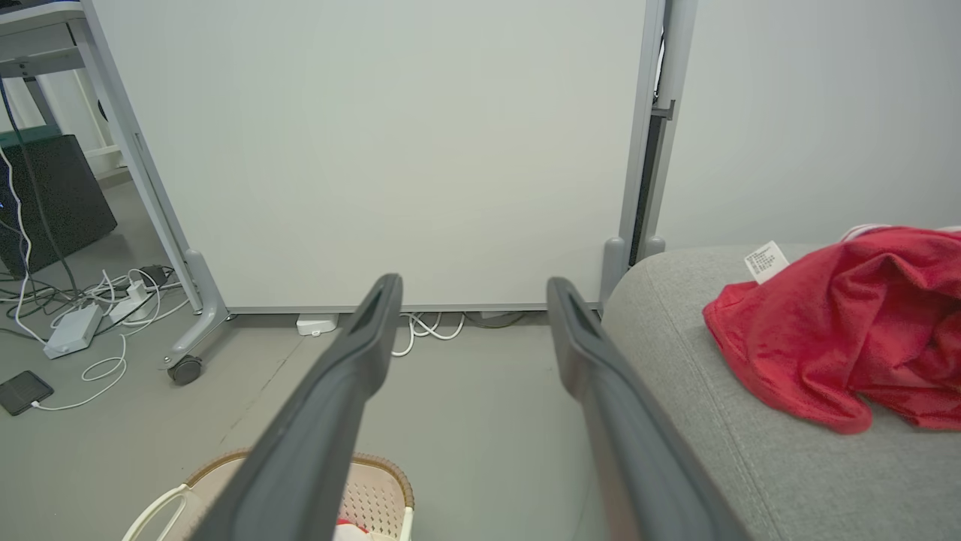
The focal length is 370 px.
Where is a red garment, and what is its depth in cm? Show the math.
Position in the image: (835, 333)
Edges: (831, 245), (831, 428)
Span in pixels = 428 - 245 = 183 px
Actual span ≈ 11.5 cm
Distance from the camera = focal length × actual span / span in pixels = 370 × 11.5 / 183 = 23.3 cm
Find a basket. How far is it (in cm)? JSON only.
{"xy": [378, 494], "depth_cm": 46.0}
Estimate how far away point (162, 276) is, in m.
1.160
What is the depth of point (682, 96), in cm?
61.3
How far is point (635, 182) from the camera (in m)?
0.694
